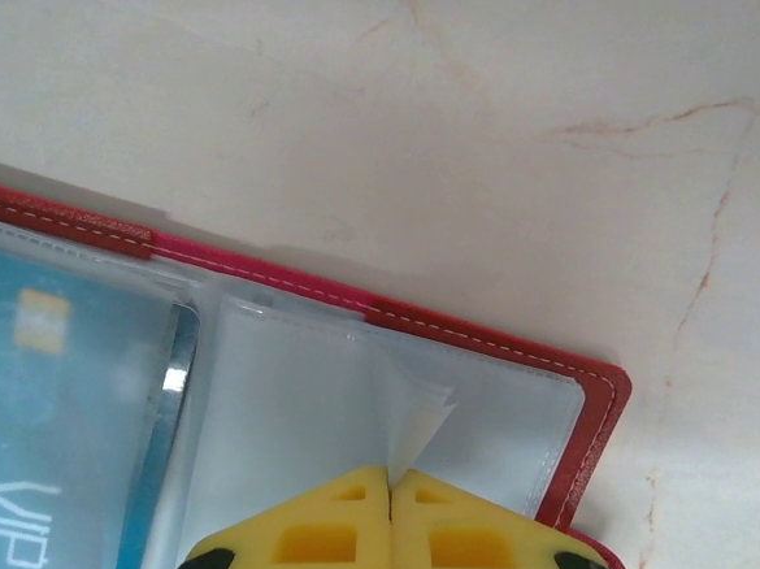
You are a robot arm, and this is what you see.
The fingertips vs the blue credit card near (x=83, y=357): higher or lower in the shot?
lower
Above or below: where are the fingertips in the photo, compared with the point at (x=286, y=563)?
above
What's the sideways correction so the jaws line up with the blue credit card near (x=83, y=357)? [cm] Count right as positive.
-6.1
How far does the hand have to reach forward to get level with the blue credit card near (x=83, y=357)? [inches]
0.6
